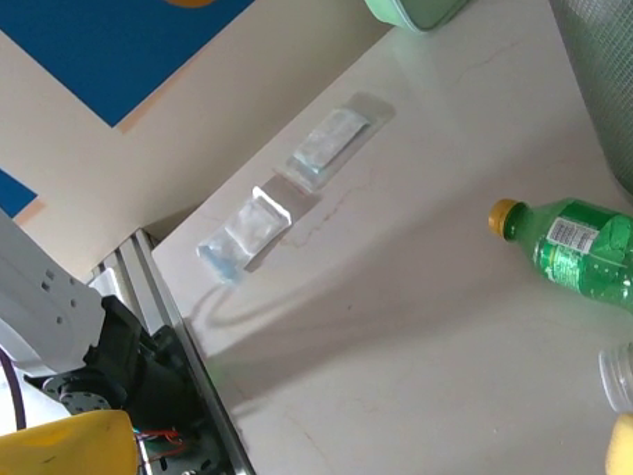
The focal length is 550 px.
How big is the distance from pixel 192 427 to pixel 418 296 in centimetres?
23.8

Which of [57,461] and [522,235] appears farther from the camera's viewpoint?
[522,235]

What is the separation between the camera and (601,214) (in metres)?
0.34

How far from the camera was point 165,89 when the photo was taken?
2.316 feet

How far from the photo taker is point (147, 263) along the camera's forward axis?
0.72 meters

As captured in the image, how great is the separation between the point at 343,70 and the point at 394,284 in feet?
1.39

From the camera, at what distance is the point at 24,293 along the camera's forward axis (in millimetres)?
396

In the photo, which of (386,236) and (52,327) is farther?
(386,236)

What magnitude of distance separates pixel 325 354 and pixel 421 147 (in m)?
0.24

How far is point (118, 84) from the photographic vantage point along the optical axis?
0.68 m

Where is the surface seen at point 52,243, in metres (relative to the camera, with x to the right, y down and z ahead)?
(-0.344, 0.008, 0.741)

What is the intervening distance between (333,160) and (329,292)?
17.9cm

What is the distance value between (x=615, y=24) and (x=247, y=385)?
408mm

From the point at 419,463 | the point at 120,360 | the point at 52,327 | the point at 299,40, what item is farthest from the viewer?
the point at 299,40

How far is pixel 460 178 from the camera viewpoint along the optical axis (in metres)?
0.51

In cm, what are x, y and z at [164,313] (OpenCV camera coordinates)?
(-17.4, 8.7, 64.4)

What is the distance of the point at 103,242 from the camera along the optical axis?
2.529ft

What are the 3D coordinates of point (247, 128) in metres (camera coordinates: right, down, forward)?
(-0.095, -0.153, 0.780)

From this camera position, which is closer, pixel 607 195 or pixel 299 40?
pixel 607 195

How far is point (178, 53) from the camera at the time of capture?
2.267 feet

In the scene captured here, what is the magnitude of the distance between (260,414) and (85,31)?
18.37 inches

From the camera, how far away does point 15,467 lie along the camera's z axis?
0.07 meters

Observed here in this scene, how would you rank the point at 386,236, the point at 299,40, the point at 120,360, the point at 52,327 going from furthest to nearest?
the point at 299,40, the point at 386,236, the point at 120,360, the point at 52,327
